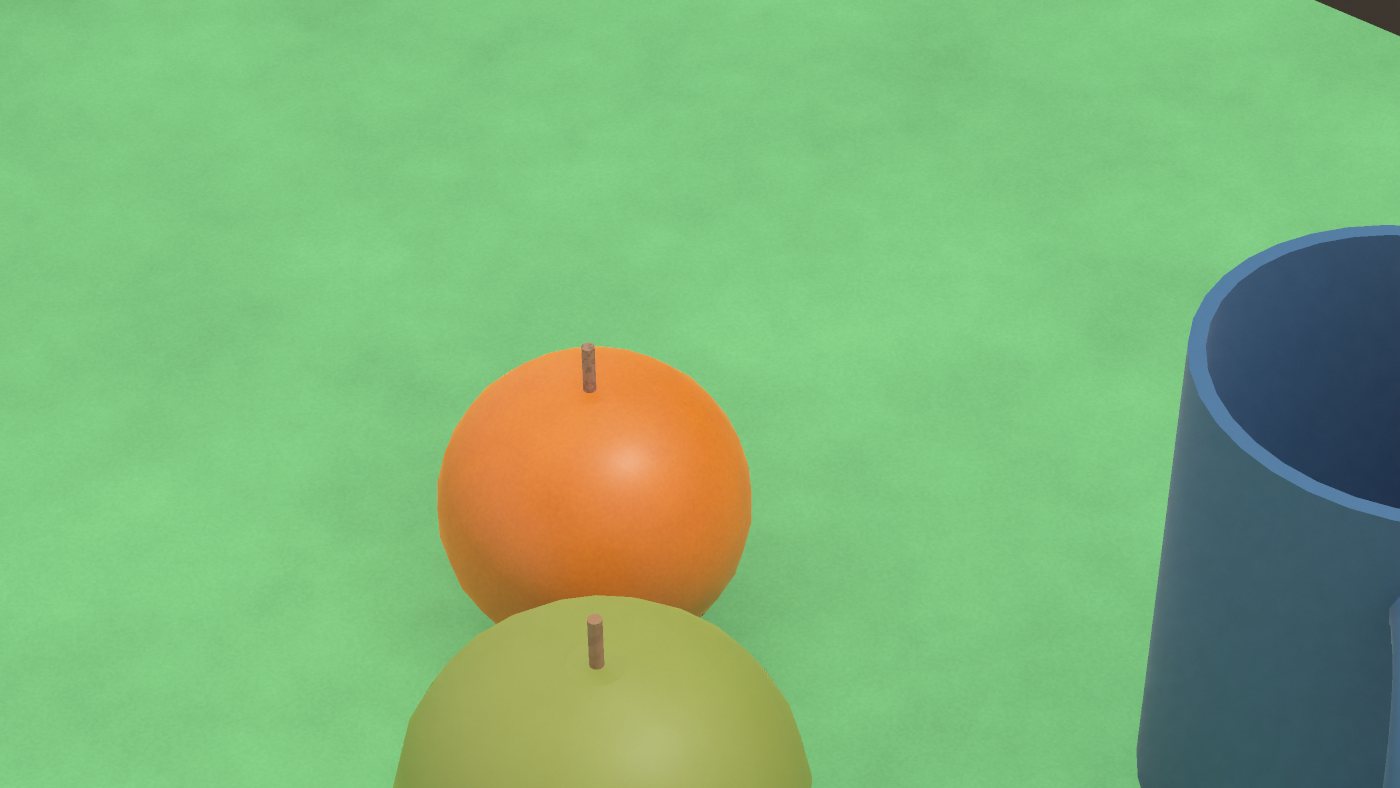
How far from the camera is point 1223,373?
19.67 inches

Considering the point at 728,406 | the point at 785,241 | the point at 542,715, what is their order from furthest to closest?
1. the point at 785,241
2. the point at 728,406
3. the point at 542,715

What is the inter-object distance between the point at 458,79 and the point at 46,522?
0.601 feet

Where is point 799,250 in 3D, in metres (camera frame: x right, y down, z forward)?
(0.023, -0.033, 0.661)

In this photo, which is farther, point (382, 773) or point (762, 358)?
point (762, 358)

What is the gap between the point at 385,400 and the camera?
62.0cm

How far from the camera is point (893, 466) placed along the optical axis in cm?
60.1

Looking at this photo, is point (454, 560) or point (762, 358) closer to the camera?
point (454, 560)

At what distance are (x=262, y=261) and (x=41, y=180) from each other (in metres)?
0.067

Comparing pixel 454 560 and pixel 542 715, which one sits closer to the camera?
pixel 542 715

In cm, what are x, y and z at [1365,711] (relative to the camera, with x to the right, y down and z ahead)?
(11.0, 5.2, 46.6)

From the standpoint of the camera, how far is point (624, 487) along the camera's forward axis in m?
0.522

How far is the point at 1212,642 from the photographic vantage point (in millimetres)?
481

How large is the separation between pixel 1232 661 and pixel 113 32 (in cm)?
38.2

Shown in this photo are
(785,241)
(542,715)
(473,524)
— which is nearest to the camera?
(542,715)

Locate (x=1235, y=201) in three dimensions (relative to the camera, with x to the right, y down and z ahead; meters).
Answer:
(0.127, -0.046, 0.675)

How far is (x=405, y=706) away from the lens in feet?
1.797

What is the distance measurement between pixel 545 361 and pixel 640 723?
109 mm

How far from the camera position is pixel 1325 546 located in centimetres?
45.0

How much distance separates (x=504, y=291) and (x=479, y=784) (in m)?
0.213

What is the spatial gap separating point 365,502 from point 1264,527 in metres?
0.212

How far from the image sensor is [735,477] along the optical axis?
1.766ft

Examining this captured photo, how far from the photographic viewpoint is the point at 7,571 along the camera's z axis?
22.78 inches
